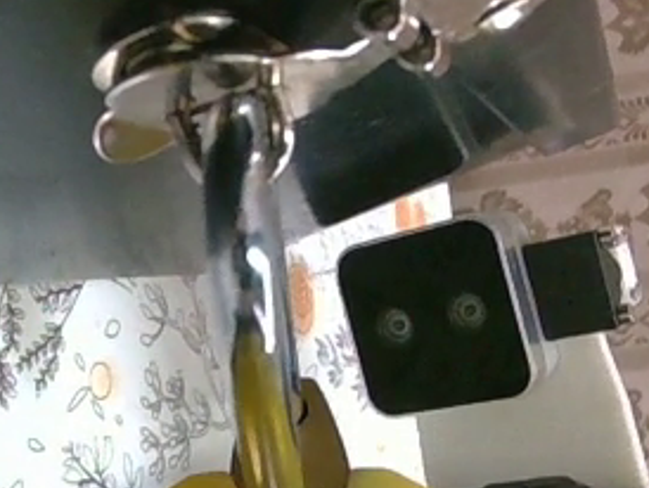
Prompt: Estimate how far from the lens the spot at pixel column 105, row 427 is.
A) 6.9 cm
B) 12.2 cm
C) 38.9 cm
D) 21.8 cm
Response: D

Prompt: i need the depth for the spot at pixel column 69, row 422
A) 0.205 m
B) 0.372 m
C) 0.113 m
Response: A

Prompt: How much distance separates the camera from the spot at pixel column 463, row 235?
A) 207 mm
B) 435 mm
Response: A

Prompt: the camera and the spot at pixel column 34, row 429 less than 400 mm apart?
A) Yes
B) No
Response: A

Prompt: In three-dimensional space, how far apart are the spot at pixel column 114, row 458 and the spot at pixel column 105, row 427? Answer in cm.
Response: 0.8 cm

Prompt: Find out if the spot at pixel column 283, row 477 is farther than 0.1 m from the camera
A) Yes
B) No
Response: B

